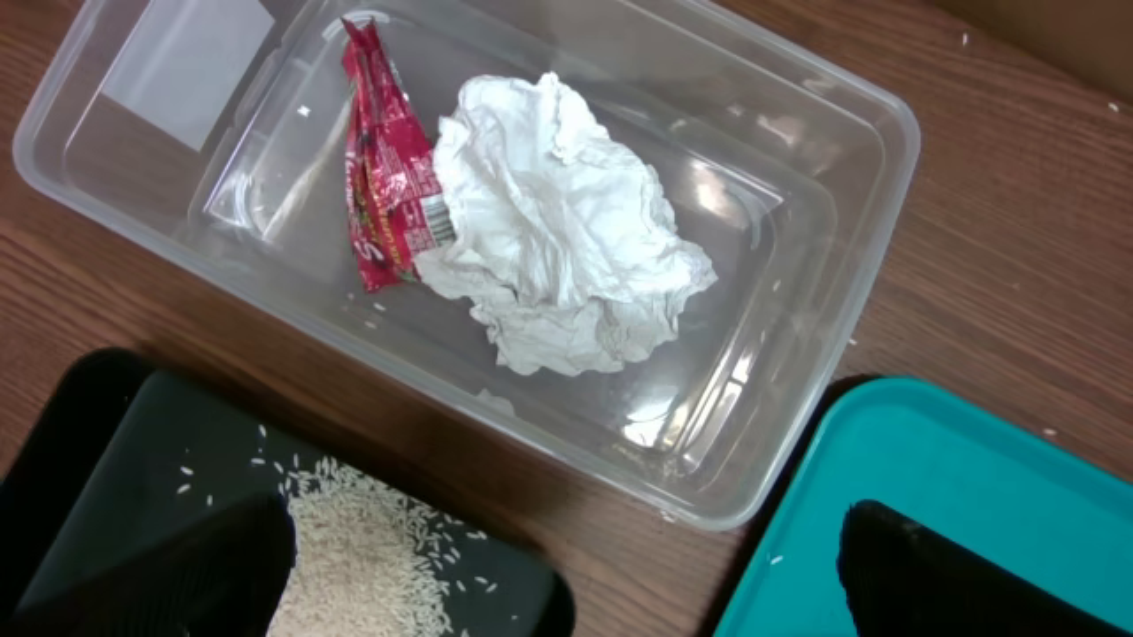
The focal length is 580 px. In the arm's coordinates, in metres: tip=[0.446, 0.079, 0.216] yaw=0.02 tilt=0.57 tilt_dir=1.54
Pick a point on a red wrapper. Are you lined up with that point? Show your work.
Red wrapper: pixel (399, 213)
Spot straight below the gripper: (552, 445)
Offset right in the picture ≈ -0.080 m
Offset up in the picture ≈ 0.112 m
Picture right, in the arm's axes = (cos(yaw), sin(yaw)) = (cos(0.02), sin(0.02)) = (1.000, 0.020)
Picture up, in the arm's axes = (-sin(yaw), cos(yaw)) = (-0.020, 1.000)
Move = offset right · picture right + offset up · picture up = -0.080 · (1.000, 0.020) + 0.112 · (-0.020, 1.000) = (-0.082, 0.110) m
Target = tip + move = (0.446, 0.079) + (-0.082, 0.110) = (0.364, 0.189) m
Distance to move = √((-0.082)² + 0.110²) = 0.137 m
Lined up (within 0.02 m)? 0.137 ≥ 0.02, so no
